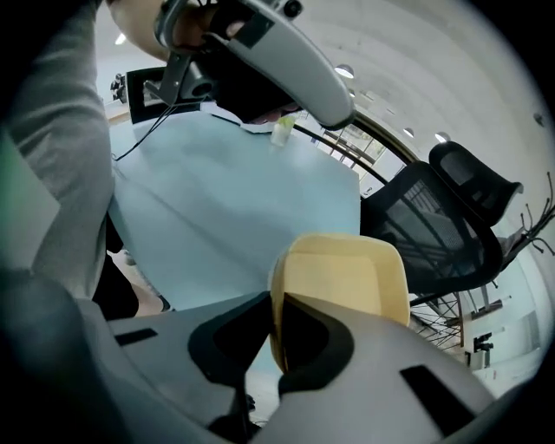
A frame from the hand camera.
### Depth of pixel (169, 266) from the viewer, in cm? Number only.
16

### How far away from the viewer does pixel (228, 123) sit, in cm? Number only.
49

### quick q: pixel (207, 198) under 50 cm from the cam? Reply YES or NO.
YES.

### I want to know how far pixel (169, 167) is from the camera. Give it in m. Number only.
0.25

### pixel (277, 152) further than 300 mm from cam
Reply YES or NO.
YES.

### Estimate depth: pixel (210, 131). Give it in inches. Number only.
16

